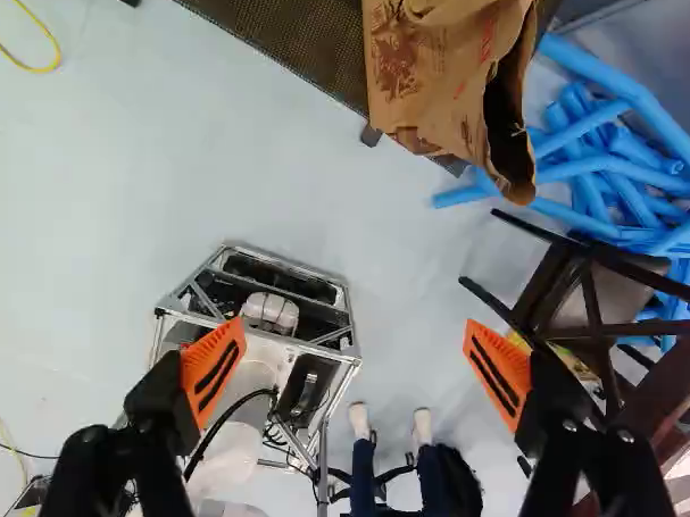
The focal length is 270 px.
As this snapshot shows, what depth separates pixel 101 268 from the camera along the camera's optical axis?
1202 mm

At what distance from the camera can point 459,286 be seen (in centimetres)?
137.1

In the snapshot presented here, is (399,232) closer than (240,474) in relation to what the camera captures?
No

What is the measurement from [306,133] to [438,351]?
130.3 cm

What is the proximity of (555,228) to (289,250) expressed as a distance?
4.184 feet

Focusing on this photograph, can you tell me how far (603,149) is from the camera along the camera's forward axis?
102.6 centimetres

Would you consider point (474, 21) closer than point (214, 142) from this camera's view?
Yes

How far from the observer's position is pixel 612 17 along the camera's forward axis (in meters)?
0.723

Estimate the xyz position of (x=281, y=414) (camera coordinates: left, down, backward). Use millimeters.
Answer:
(198, 487, -840)

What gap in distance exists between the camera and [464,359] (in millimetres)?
1561

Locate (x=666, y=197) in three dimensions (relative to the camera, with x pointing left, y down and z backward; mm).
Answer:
(-1462, -281, -1145)

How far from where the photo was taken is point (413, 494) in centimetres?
201.2

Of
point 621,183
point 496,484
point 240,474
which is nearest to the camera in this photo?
point 240,474

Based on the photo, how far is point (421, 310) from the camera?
55.33 inches

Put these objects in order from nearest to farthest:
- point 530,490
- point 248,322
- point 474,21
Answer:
point 530,490
point 474,21
point 248,322

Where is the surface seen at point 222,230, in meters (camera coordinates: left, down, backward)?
(0.519, -0.119, -1.177)

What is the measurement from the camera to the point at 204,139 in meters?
1.044

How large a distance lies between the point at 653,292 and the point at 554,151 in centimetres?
62.6

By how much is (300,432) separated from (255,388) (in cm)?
31.9

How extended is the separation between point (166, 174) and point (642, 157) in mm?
1858

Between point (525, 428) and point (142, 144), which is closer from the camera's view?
point (525, 428)

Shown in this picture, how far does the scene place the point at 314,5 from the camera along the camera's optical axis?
1.350 ft

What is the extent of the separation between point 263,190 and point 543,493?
117.3 cm
